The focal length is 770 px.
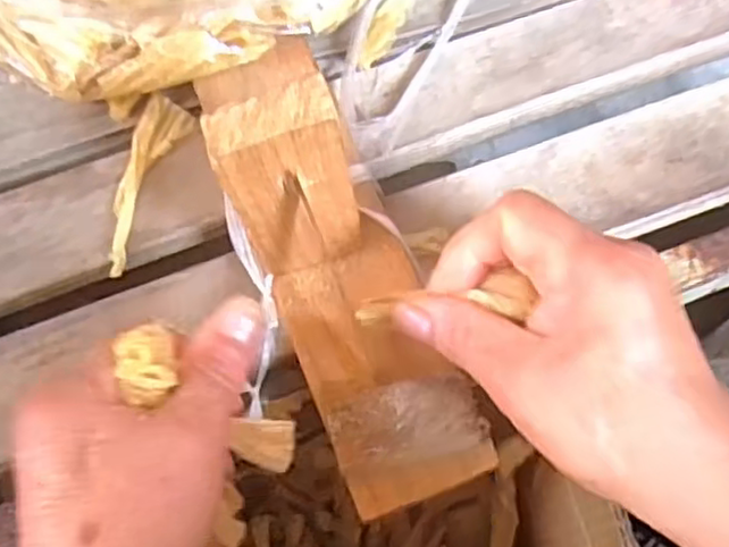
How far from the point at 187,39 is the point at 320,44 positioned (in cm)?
8.0

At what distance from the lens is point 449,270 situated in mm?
273

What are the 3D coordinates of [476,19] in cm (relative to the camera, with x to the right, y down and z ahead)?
(6.0, -13.5, 41.0)

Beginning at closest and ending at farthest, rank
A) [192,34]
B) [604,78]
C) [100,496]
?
1. [100,496]
2. [192,34]
3. [604,78]

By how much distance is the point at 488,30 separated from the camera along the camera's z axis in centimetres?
40.9

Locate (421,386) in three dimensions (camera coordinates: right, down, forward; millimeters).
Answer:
(22, 44, 297)

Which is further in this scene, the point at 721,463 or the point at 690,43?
the point at 690,43

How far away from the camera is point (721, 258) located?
0.357m

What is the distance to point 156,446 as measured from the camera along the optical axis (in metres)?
0.232

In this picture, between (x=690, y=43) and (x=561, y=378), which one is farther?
(x=690, y=43)

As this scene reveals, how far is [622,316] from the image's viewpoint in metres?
0.232

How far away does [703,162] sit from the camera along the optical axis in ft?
1.217

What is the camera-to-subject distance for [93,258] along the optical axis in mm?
360

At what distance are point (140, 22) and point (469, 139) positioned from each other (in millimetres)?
167

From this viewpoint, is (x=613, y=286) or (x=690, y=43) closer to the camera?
(x=613, y=286)

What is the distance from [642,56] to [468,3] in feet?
0.309

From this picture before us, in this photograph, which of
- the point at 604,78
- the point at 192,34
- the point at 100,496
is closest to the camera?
the point at 100,496

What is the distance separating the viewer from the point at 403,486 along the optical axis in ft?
0.971

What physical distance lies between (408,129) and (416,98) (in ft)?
0.070

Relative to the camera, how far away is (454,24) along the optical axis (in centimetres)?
40.3

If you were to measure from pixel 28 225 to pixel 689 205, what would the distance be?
315 mm

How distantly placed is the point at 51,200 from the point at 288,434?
0.181m

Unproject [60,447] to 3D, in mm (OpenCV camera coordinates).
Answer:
(-91, 52, 231)
